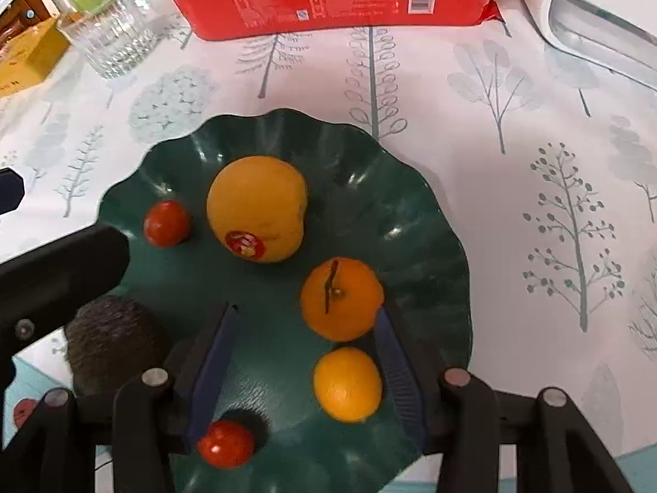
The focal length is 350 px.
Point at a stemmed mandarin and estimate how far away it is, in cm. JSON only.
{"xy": [342, 299], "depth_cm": 15.2}
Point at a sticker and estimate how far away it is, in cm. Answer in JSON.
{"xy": [245, 244], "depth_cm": 17.1}
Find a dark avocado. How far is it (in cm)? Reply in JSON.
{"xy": [116, 340], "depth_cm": 14.2}
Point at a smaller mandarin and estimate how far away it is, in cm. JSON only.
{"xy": [347, 384], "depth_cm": 14.3}
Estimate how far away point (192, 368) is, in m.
0.082
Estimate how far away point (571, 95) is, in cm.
21.3
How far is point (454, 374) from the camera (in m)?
0.076
